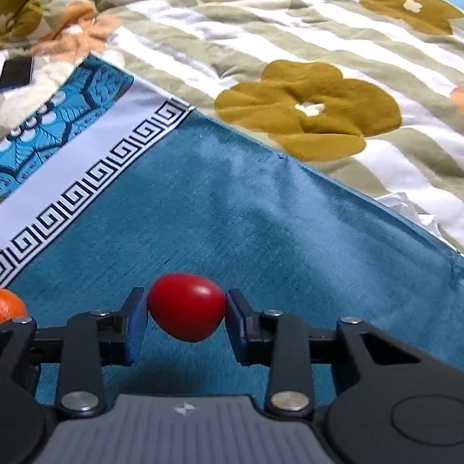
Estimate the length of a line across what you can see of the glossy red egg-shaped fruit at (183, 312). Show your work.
Actual size ≈ 2.7 cm
Opposite edges: (176, 338), (195, 274)
Apparent size = √((195 − 176)² + (338 − 274)²) = 67 px
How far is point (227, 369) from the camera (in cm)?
17.1
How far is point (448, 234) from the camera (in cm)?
38.4
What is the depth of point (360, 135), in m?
0.494
